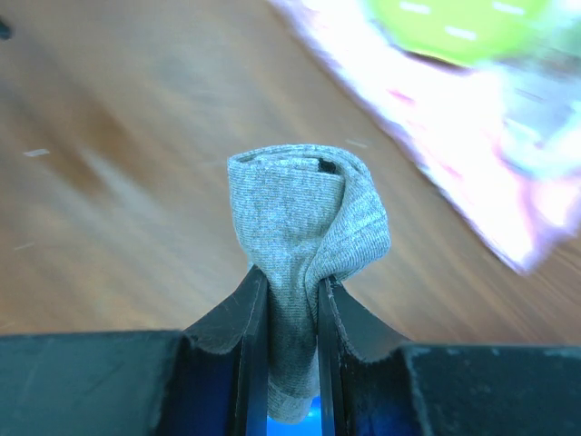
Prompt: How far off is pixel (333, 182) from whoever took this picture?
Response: About 4.9 inches.

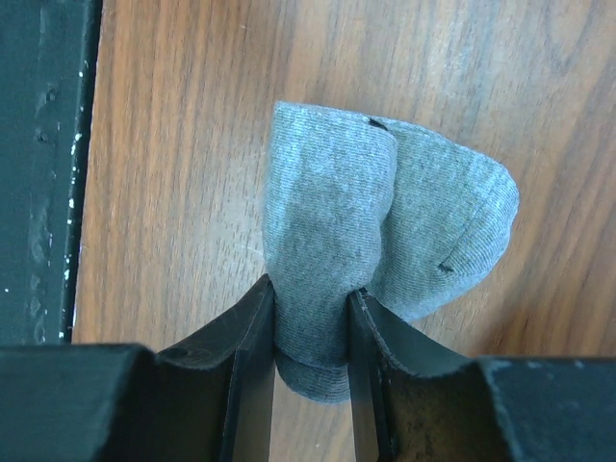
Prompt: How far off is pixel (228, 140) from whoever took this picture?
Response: About 6.2 inches.

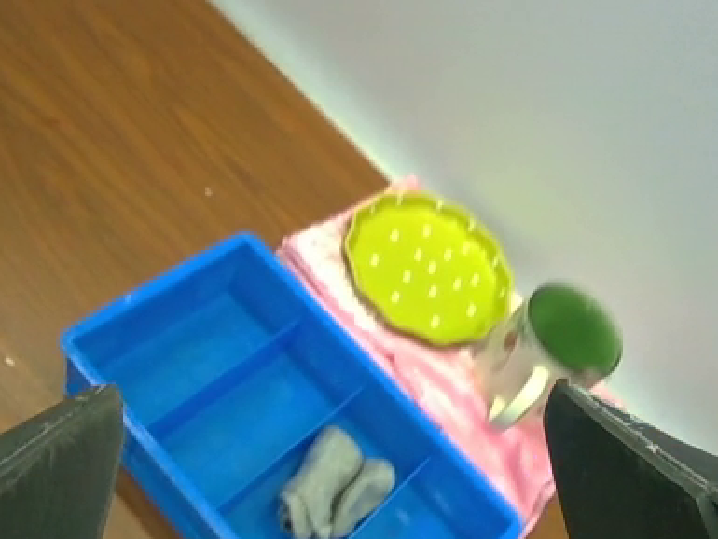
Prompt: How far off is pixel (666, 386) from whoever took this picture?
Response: About 30.9 inches.

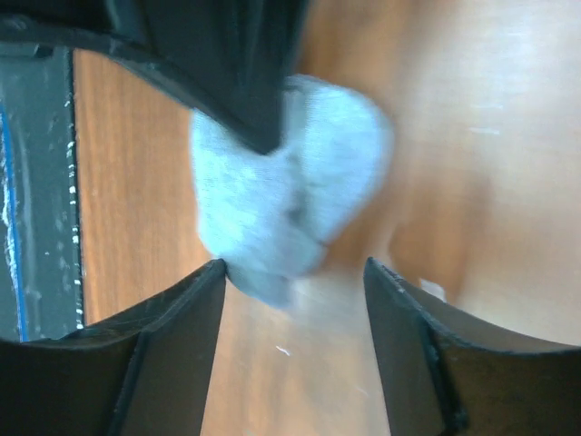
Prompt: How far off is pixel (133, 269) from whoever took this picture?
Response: About 9.2 inches.

